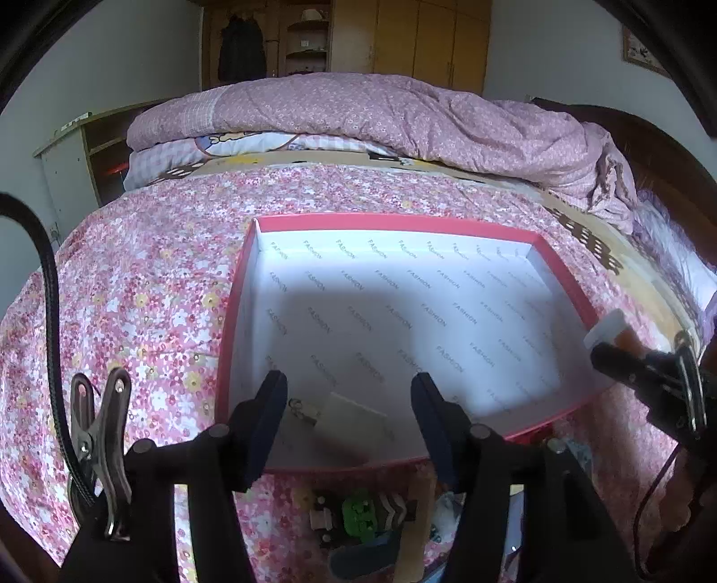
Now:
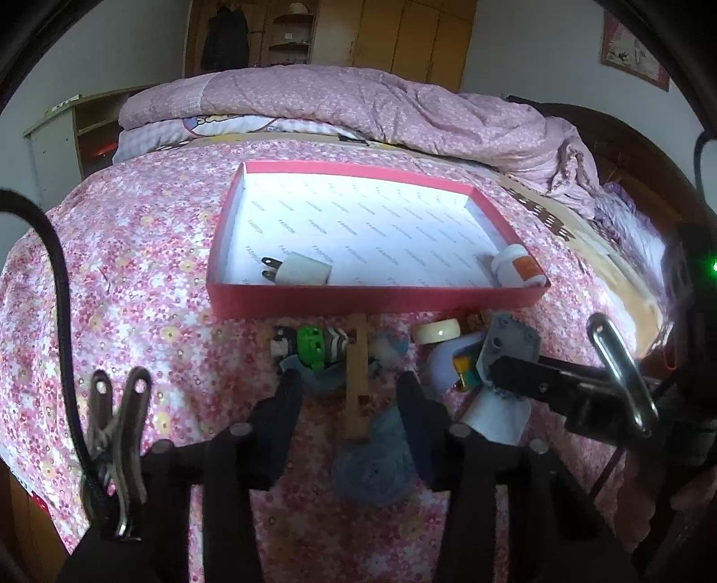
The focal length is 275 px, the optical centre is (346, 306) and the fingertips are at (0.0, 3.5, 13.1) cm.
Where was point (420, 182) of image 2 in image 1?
[478, 233]
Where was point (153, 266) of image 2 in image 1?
[151, 375]
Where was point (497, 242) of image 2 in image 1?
[566, 309]
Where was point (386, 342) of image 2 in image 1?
[449, 513]
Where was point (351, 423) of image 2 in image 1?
out of view
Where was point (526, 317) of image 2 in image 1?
[592, 410]
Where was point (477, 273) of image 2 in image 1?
[548, 361]
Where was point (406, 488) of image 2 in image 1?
out of view
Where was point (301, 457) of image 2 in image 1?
out of view
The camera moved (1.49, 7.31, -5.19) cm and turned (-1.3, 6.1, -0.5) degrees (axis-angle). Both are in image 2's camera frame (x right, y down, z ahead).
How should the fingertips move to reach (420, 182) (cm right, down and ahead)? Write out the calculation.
Same point in image 1: (478, 233)
Lens distortion: too large to triangulate
Estimated depth: about 29.5 cm
Right of the camera: about 8.7 cm
Down from the camera: about -14.7 cm
Offset = (right, down, depth) - fingertips = (8.7, -14.7, 29.5) - (0.0, 3.5, 13.1) = (8.7, -18.2, 16.4) cm
Between the fingers? no
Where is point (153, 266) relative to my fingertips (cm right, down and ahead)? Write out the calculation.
Same point in image 1: (151, 375)
Lens distortion: too large to triangulate
Estimated depth: about 18.0 cm
Right of the camera: about -15.6 cm
Down from the camera: about -3.3 cm
Offset = (right, down, depth) - fingertips = (-15.6, -3.3, 18.0) - (0.0, 3.5, 13.1) = (-15.6, -6.8, 4.9) cm
Between the fingers? no
